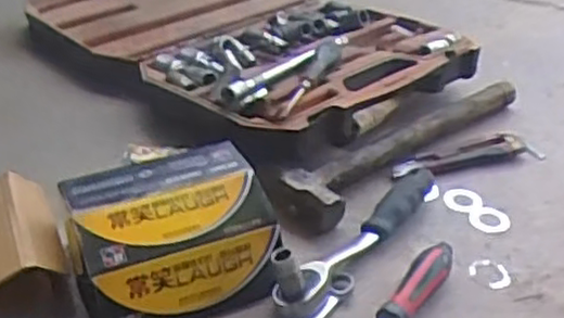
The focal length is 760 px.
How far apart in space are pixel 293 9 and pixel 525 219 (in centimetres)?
47.1

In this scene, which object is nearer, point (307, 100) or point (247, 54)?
point (307, 100)

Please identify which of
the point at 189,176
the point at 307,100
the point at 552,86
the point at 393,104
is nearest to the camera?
the point at 189,176

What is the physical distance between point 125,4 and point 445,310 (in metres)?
0.670

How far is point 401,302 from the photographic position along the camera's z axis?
65.7cm

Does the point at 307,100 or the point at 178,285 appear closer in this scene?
the point at 178,285

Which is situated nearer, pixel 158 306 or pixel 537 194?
pixel 158 306

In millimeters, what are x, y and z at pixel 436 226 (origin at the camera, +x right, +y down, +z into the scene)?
(158, 69, 780)

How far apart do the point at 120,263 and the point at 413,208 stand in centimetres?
30.3

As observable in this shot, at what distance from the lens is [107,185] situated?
71.0 centimetres

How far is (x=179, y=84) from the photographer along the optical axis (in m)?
0.886

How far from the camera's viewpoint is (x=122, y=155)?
86.3 cm

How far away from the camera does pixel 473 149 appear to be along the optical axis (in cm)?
88.6

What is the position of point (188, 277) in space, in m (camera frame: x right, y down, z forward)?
(-0.081, 0.102, 0.660)

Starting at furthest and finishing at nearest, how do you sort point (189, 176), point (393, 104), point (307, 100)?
point (393, 104) → point (307, 100) → point (189, 176)

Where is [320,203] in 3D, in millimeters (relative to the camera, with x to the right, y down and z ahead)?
(39, 44, 764)

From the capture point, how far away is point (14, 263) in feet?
2.132

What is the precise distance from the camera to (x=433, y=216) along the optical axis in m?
0.793

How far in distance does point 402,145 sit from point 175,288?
333 millimetres

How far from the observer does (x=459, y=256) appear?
29.22 inches

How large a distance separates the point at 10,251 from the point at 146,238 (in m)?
0.116

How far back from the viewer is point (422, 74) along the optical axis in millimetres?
899

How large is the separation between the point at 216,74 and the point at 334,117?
6.42 inches
